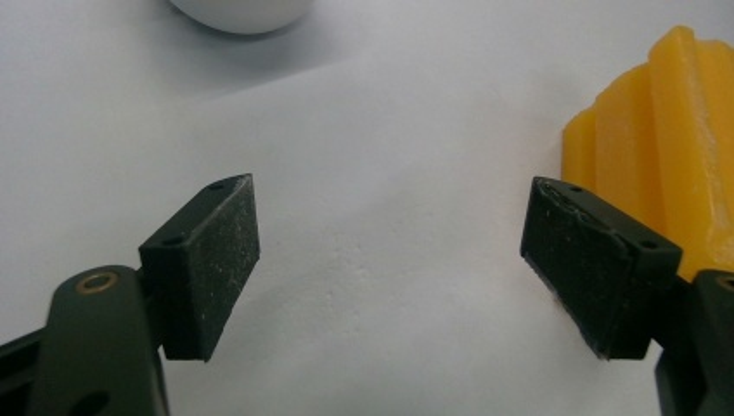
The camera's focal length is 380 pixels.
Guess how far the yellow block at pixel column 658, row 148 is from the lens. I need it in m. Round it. The depth is 0.13 m.
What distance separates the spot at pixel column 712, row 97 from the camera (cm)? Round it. Roughly 13 cm.
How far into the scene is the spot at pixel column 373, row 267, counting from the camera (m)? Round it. 0.15 m or so.
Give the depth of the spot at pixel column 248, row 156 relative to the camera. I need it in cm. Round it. Roughly 17 cm from the viewpoint.
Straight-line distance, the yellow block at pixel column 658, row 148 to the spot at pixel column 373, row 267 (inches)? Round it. ~5 in
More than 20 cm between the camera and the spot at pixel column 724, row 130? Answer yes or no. no
